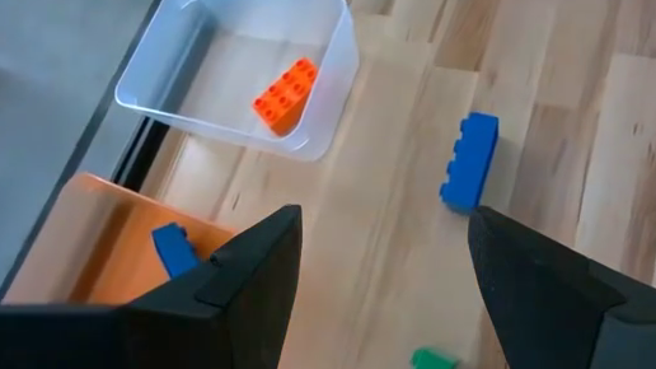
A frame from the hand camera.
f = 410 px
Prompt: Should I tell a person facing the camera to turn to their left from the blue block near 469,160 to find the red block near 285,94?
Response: no

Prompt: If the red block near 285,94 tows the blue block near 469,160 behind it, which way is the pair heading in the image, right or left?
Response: left

